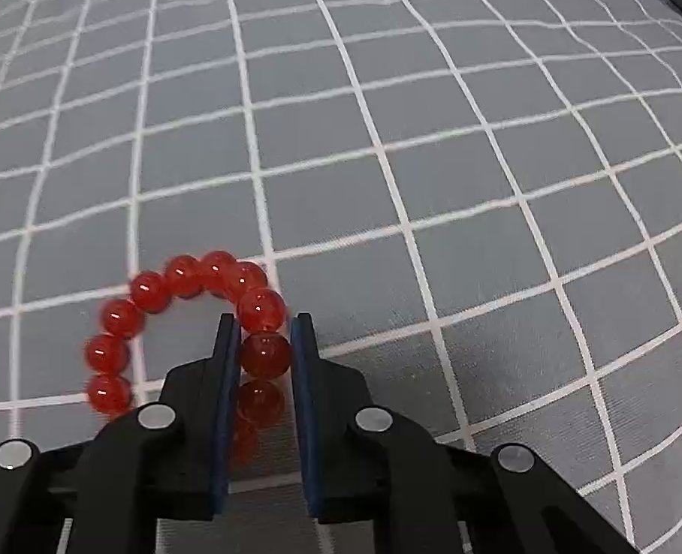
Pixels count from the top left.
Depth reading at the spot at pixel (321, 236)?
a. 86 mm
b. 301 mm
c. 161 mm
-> c
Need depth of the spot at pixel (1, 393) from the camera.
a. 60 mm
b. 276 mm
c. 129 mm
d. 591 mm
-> c
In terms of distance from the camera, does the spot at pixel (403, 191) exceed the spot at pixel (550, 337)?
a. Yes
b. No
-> a
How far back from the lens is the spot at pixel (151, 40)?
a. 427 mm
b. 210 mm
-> b
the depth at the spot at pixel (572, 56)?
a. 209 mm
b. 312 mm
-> a
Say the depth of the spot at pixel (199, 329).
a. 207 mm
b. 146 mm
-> b
